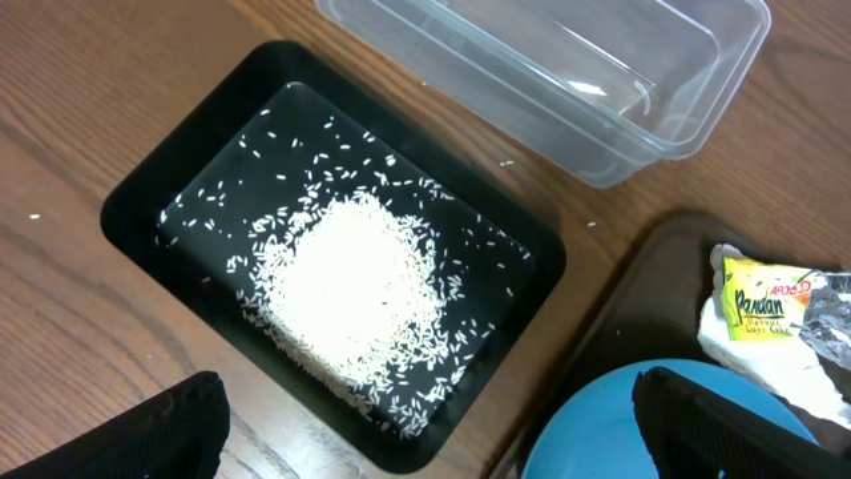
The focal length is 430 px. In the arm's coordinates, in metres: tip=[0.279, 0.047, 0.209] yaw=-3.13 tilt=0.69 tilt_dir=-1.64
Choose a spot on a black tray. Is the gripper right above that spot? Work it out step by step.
Black tray: pixel (282, 79)
Spot straight below the gripper: (406, 359)
Error right in the image ~ -0.103 m
Error up in the image ~ 0.213 m
Image right, in the arm's axes = (cos(yaw), sin(yaw)) = (cos(-3.13), sin(-3.13)) = (-1.000, -0.012)
Image up, in the arm's axes = (-sin(yaw), cos(yaw)) = (0.012, -1.000)
Move = error right * image right + error up * image up = -0.103 * (-1.000, -0.012) + 0.213 * (0.012, -1.000) = (0.106, -0.212) m
Target = tip + move = (0.279, 0.047) + (0.106, -0.212) = (0.385, -0.165) m
Distance to move = sqrt(0.106**2 + (-0.212)**2) = 0.237 m
Lined up (within 0.02 m)? 0.237 >= 0.02, so no
